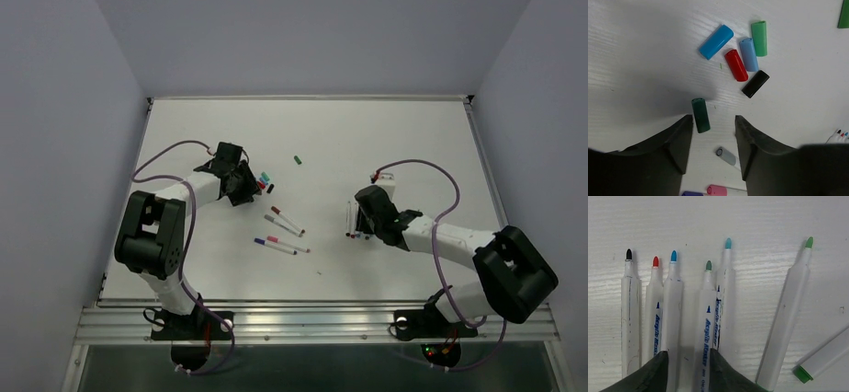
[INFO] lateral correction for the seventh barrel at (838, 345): Right.
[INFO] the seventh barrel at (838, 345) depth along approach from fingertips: 8 millimeters.
